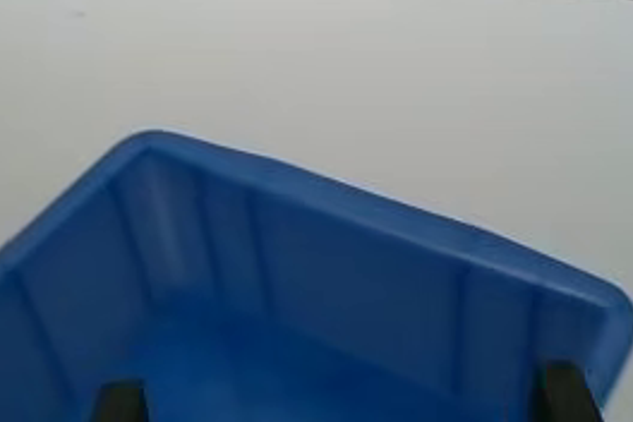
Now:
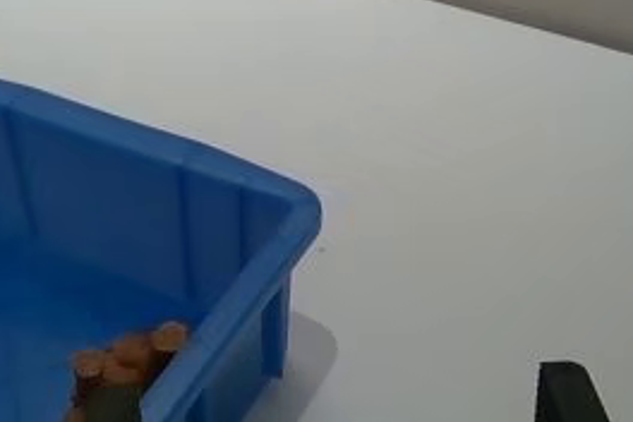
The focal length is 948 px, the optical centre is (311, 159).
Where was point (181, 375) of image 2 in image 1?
out of view
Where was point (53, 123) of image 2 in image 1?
[304, 203]
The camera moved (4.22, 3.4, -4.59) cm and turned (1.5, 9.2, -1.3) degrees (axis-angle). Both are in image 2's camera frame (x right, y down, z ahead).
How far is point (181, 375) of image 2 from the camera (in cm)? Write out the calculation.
Match in image 1: out of view, so can't triangulate
Depth ≈ 25.4 cm
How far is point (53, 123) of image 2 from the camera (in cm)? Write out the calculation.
Match in image 1: (304, 203)
Lens distortion: small
Without the rotation = (304, 203) rotated by (-1.5, -9.2, 1.3) degrees = (149, 227)
Shift in y = 227 - 123 = 104 px
Pixels from centre = 227 - 159 = 68 px
Depth = (focal length · move down - pixels from centre · move ahead) / shift = (948 · 3.4 - 68 · (-4.59)) / 104 = (3223.2 - (-312.12)) / 104 = 3535.32 / 104 = 34.0 cm
